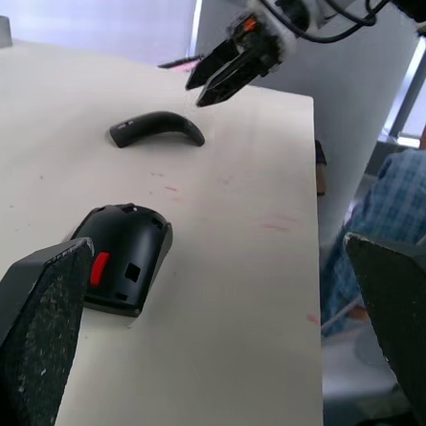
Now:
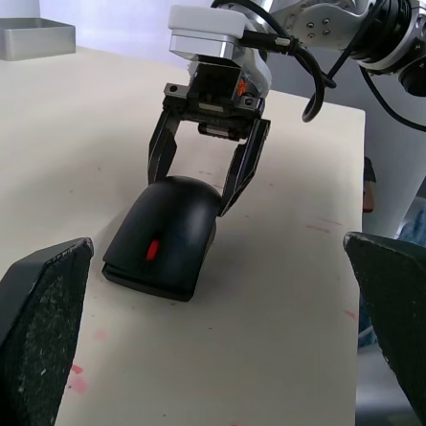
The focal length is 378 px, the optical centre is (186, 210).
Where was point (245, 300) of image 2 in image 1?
[203, 314]
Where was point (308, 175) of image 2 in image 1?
[261, 169]
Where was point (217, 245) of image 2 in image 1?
[171, 255]
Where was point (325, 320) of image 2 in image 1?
[285, 327]
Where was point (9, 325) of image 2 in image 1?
on the gripper
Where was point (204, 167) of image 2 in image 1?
[154, 168]
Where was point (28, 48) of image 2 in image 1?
out of view
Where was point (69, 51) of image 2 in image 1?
[4, 45]
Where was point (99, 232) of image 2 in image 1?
hidden
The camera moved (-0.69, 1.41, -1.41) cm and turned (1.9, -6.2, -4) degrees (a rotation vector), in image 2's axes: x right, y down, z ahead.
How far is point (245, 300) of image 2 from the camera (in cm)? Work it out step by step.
Same point in image 1: (203, 314)
Lens distortion: small
Corrected for the turn = (203, 314) rotated by (-1.9, 6.2, 4) degrees = (237, 331)
Parallax in y = 331 - 300 = 31 px
Pixels from centre = 331 - 210 = 121 px
Depth = (focal length × move down - pixels from centre × move ahead) / parallax = (378 × 1.41 - 121 × (-1.41)) / 31 = (532.98 - (-170.61)) / 31 = 703.59 / 31 = 22.7 cm
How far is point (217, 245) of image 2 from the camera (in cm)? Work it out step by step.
Same point in image 1: (171, 255)
Lens distortion: small
Corrected for the turn = (171, 255) rotated by (-1.9, 6.2, 4) degrees = (208, 268)
Parallax in y = 268 - 245 = 23 px
Pixels from centre = 268 - 210 = 58 px
Depth = (focal length × move down - pixels from centre × move ahead) / parallax = (378 × 1.41 - 58 × (-1.41)) / 23 = (532.98 - (-81.78)) / 23 = 614.76 / 23 = 26.7 cm
